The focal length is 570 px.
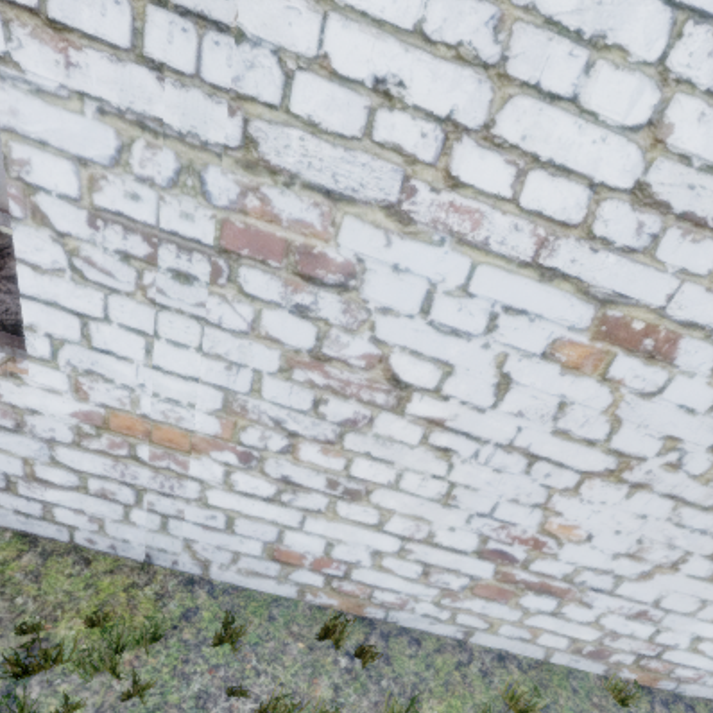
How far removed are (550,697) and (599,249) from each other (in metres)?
4.23

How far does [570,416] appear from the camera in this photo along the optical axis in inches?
145

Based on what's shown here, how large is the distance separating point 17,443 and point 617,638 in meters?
5.34

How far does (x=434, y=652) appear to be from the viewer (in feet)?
16.4

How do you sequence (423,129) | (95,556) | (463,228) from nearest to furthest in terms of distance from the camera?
(423,129) → (463,228) → (95,556)

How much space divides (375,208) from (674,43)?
157 cm

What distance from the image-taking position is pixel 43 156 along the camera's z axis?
11.3 feet

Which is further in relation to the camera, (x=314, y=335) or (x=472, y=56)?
(x=314, y=335)

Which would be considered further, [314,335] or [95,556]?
[95,556]

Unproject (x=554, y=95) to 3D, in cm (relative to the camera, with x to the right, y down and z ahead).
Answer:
(95, -121, 280)

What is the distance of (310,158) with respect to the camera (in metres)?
3.17

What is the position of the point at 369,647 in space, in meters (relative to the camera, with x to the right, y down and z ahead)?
(0.12, 2.53, 4.70)

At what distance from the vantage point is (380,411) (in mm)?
3916

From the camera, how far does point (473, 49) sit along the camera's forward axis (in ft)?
9.14

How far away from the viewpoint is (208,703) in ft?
14.1

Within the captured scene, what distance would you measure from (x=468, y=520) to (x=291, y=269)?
91.3 inches

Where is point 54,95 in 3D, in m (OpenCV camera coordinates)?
(-1.44, -1.23, 3.26)

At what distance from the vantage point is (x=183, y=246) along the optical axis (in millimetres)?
3551

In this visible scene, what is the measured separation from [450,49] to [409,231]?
2.82ft

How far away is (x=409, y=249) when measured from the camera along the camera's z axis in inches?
130

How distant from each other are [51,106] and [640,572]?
16.4 ft

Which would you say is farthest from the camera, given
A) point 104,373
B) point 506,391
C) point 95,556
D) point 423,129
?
point 95,556
